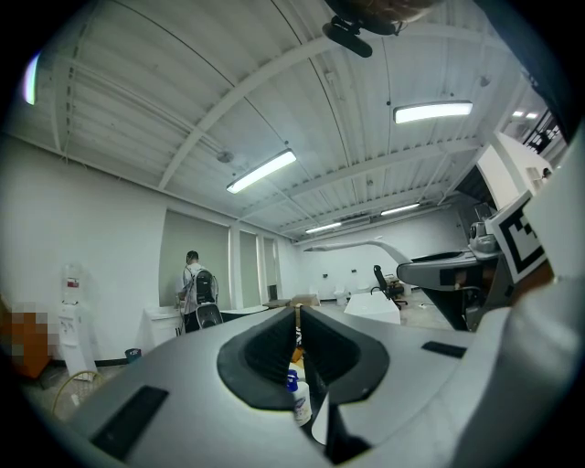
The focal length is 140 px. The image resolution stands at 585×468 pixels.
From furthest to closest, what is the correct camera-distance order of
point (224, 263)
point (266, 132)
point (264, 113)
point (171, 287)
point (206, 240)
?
point (224, 263) → point (206, 240) → point (171, 287) → point (266, 132) → point (264, 113)

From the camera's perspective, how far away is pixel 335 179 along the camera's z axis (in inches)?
88.93

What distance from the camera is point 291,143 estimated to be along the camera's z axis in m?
1.63

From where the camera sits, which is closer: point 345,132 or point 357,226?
point 345,132

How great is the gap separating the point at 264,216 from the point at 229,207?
3.381ft

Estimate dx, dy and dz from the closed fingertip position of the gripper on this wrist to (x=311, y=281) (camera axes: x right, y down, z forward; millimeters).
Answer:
(619, 1631, 4866)

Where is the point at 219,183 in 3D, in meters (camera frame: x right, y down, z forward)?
(-1.325, -0.941, 2.186)

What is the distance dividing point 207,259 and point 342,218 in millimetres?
3947

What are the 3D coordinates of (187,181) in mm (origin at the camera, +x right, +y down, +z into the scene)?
(-1845, -949, 1945)

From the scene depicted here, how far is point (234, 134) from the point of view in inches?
54.24

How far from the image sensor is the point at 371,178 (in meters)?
2.53

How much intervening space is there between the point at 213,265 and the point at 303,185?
2510 mm

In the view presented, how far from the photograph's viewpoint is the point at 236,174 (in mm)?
2061

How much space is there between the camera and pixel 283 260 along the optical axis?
15.540 feet

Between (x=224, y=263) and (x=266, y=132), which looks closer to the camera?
(x=266, y=132)

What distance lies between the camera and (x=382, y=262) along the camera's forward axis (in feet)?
13.05

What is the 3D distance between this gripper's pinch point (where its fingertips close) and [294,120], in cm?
184.2

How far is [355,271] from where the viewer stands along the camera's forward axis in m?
4.33

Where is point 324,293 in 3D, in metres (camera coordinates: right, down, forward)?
(1.069, 2.094, 4.704)

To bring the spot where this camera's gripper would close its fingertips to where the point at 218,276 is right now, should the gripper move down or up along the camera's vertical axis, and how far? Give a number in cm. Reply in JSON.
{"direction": "down", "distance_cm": 83.1}

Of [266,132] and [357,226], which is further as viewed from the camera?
[357,226]

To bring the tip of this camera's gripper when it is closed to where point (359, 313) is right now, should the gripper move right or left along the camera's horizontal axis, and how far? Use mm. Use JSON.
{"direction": "right", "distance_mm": 883}

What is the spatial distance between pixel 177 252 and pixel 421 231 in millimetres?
6348

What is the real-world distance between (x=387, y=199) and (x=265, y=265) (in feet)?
12.96

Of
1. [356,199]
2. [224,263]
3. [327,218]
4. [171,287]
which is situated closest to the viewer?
[171,287]

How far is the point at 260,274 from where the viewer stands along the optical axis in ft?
12.49

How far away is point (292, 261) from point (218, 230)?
2.98 meters
